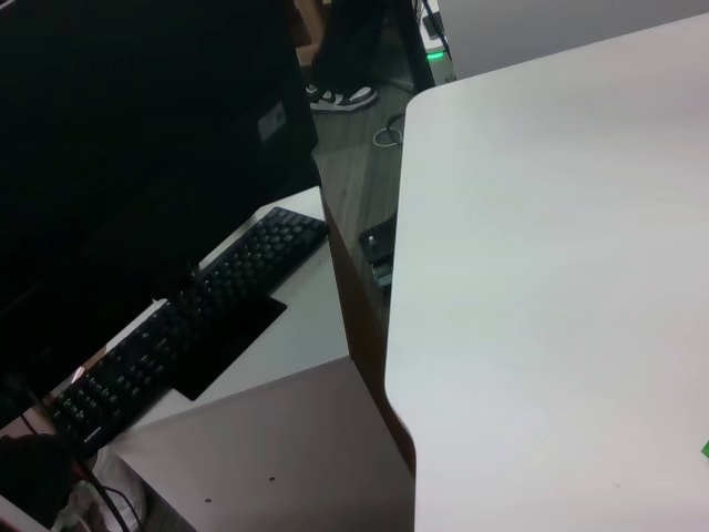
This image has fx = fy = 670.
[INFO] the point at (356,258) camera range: 168.6 cm
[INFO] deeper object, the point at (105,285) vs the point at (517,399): the point at (105,285)
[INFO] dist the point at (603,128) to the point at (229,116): 40.5 cm
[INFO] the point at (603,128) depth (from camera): 56.2 cm
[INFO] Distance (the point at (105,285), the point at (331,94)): 172.1 cm
